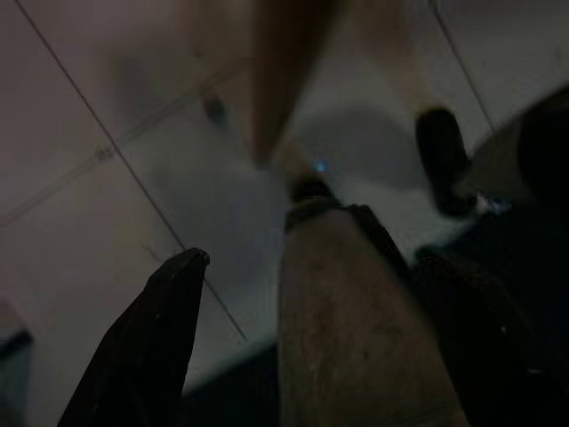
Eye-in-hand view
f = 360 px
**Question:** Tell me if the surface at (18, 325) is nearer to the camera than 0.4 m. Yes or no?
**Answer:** no

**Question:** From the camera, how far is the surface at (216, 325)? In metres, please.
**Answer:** Its depth is about 0.68 m.

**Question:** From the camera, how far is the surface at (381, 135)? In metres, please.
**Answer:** Somewhere near 0.62 m.

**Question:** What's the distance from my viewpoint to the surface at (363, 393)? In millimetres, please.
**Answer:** 111 mm or so.

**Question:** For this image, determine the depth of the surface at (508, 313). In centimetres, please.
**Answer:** About 7 cm from the camera.

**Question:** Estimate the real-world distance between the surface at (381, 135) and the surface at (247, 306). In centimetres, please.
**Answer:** roughly 39 cm

